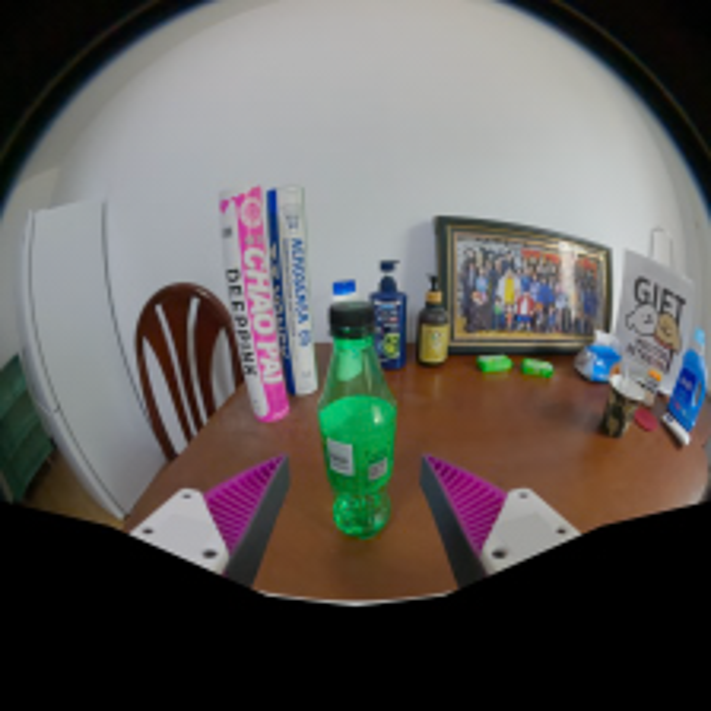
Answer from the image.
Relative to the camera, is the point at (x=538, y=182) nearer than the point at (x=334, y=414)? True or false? false
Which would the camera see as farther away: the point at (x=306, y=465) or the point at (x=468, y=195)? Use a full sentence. Depth comparison of the point at (x=306, y=465) and the point at (x=468, y=195): the farther is the point at (x=468, y=195).
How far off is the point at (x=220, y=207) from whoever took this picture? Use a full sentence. From the viewpoint of this photo, the point at (x=220, y=207) is 0.326 meters away.
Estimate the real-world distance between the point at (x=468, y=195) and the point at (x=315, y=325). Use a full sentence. The real-world distance between the point at (x=468, y=195) and the point at (x=315, y=325) is approximately 0.567 meters.
